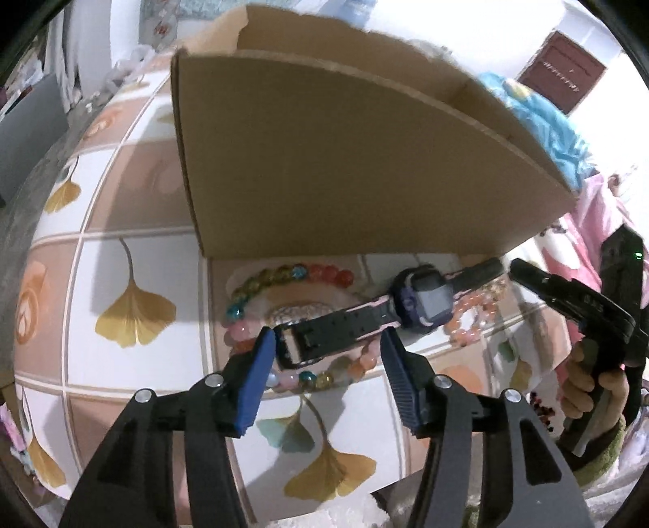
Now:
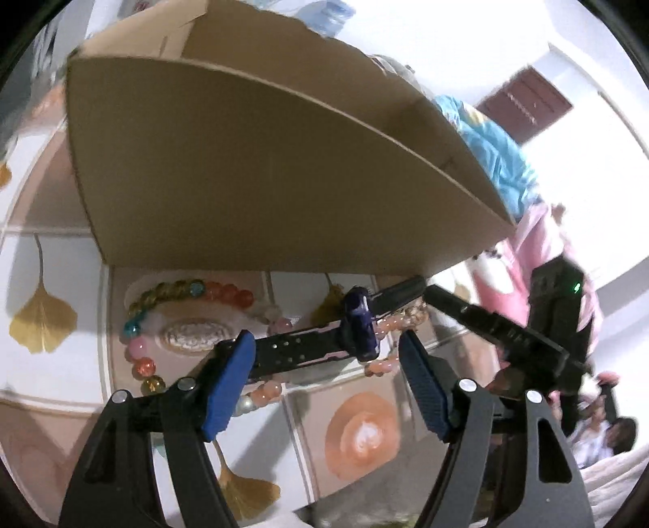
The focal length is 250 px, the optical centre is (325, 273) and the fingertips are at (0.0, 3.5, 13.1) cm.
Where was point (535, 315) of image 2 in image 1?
[605, 288]
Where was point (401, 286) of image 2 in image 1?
[482, 262]
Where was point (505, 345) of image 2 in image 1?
[576, 318]
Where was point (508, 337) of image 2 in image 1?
[584, 304]
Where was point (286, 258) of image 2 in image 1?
[376, 241]
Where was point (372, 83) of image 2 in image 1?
[420, 69]
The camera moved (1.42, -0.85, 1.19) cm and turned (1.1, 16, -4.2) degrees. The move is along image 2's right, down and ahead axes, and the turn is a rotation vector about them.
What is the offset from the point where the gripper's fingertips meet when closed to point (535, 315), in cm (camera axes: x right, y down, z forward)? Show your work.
Match in image 1: (605, 288)
Lens distortion: too large to triangulate
Depth ≈ 17.8 cm
Right of the camera ≈ 20.6 cm
Down from the camera ≈ 4.1 cm
Offset = (right, down, depth) - fingertips = (20.6, 4.1, 17.8) - (0.0, 3.5, 13.1) = (20.6, 0.6, 4.7) cm
Is that point where the fingertips would close? no
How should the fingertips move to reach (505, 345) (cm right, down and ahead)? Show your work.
Match in image 1: (576, 318)
Lens distortion: too large to triangulate
Depth ≈ 12.6 cm
Right of the camera ≈ 11.6 cm
Down from the camera ≈ 4.6 cm
Offset = (right, down, depth) - fingertips = (11.6, 4.6, 12.6) - (0.0, 3.5, 13.1) = (11.6, 1.1, -0.5) cm
Is that point where the fingertips would close? no
